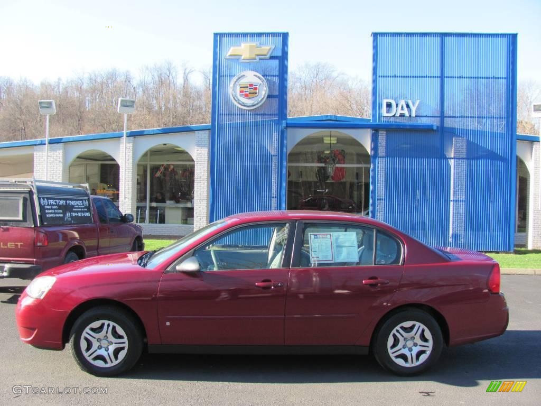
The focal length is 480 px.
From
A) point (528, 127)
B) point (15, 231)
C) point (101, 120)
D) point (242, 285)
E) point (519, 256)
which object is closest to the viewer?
point (242, 285)

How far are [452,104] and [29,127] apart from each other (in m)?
46.1

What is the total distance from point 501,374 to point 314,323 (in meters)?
2.04

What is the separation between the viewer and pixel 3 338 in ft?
18.8

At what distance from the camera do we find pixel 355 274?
4.58 metres

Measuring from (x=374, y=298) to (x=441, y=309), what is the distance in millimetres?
687

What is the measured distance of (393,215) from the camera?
48.5 ft

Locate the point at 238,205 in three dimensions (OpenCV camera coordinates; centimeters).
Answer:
(-101, 7, 1496)

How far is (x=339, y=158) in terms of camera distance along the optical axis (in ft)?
60.4

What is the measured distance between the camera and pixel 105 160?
1989 cm

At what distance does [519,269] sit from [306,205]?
857 cm

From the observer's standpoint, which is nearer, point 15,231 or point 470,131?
point 15,231

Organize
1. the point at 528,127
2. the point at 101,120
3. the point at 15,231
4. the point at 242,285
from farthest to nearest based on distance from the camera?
the point at 101,120 > the point at 528,127 > the point at 15,231 > the point at 242,285

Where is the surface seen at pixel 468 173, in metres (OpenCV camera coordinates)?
(6.08, -0.92, 14.79)

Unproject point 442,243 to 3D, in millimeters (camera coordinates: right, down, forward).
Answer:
(5269, 1255, 14742)

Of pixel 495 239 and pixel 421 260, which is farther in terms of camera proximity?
pixel 495 239

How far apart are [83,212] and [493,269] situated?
7.28m

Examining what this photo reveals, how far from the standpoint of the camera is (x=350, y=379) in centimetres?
460

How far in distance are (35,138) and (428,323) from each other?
169 feet

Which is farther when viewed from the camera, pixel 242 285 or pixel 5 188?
pixel 5 188

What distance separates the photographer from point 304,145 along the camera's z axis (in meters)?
18.1

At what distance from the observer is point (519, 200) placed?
17906 mm

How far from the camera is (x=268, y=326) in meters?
4.46
